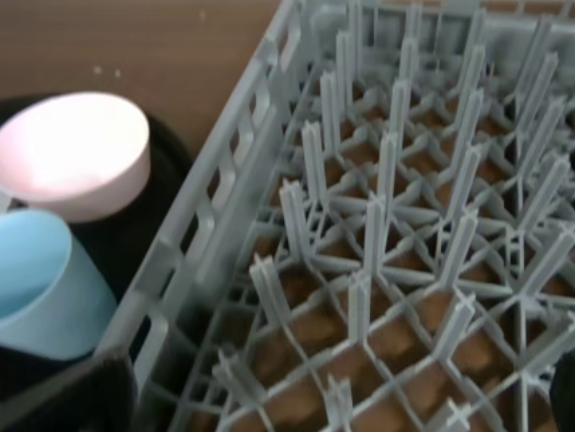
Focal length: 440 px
Operator: What's the camera's distance to point column 522, row 243? Give it in inches. Tell me briefly.
Robot: About 12.0 inches.
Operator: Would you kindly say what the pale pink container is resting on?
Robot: The pale pink container is resting on a round, dark object that looks like a plate or tray.
Operator: What is the distance between the blue cup at column 7, row 282 and the white-pink bowl at column 67, row 153, measured point to point? Give it in inches. Tell me briefly.
Robot: Estimated: 6.1 inches.
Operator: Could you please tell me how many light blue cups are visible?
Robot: There is one light blue cup visible.
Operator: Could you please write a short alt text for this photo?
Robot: A grey plastic rack with upright prongs stands on a brown surface beside some small, colourful dishware.
